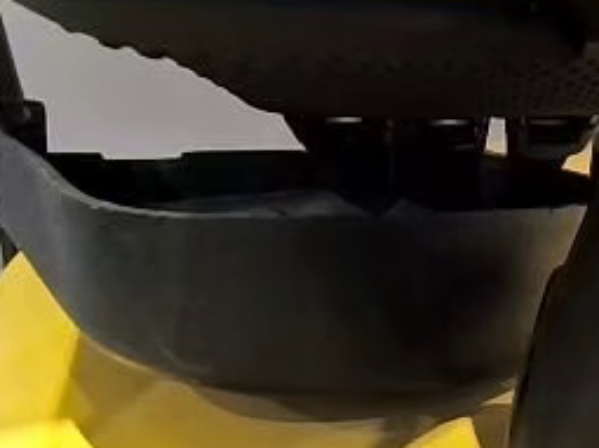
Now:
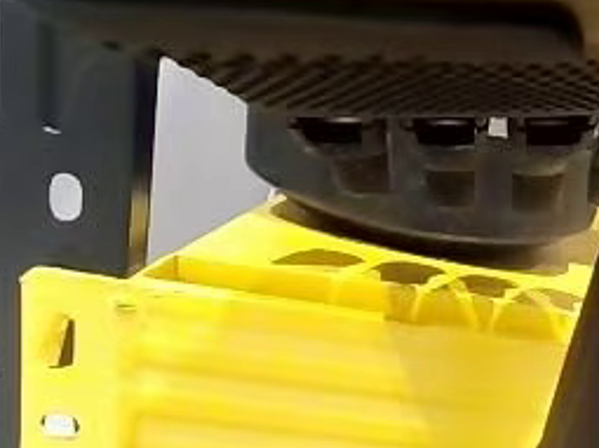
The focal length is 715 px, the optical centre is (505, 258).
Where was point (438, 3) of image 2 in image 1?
on the gripper
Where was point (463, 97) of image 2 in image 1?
on the gripper
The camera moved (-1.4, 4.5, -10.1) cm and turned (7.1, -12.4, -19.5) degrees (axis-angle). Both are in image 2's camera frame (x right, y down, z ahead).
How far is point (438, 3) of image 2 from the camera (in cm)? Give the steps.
In image 1: it moves with the camera, so can't triangulate
Estimated depth ≈ 5.3 cm
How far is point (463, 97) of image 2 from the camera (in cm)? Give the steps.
In image 1: it moves with the camera, so can't triangulate
Estimated depth ≈ 8.2 cm
